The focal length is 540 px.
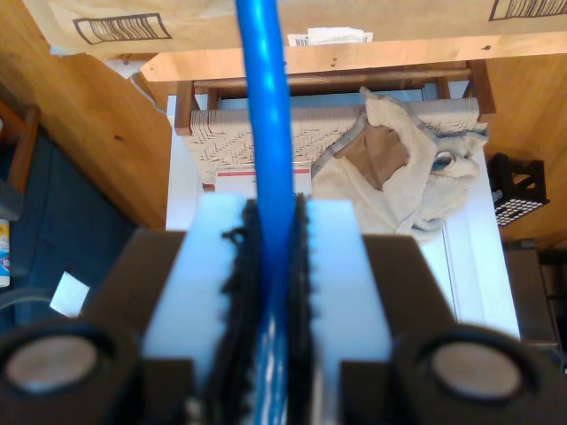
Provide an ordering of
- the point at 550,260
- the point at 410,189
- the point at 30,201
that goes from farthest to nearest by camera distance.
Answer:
the point at 550,260
the point at 30,201
the point at 410,189

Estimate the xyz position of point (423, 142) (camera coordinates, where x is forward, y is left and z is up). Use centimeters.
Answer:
(144.9, -35.8, 18.4)

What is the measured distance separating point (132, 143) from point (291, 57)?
1.942 meters

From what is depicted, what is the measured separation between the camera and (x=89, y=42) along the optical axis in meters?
0.486

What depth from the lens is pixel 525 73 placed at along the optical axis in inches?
78.47

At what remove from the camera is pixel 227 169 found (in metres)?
1.761

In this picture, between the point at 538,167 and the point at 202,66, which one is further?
the point at 538,167

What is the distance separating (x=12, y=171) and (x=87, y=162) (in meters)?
0.567

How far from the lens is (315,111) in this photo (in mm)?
1540

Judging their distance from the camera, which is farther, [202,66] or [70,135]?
[70,135]

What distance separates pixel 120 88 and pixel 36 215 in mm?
619

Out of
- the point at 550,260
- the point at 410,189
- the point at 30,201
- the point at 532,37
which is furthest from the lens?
the point at 550,260

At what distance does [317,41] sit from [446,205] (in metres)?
1.217

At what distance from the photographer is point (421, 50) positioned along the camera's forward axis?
0.628 metres

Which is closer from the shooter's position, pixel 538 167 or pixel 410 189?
pixel 410 189

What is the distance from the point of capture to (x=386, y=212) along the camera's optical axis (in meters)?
1.629

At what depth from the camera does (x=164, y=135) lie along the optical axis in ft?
7.780

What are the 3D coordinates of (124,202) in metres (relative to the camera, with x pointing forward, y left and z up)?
(3.010, 0.920, 0.046)

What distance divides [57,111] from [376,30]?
6.586 feet

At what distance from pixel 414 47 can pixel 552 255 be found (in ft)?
10.721

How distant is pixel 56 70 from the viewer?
1949 millimetres

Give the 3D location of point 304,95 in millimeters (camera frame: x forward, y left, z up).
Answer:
(1935, -51, 414)

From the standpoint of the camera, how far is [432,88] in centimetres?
195.0
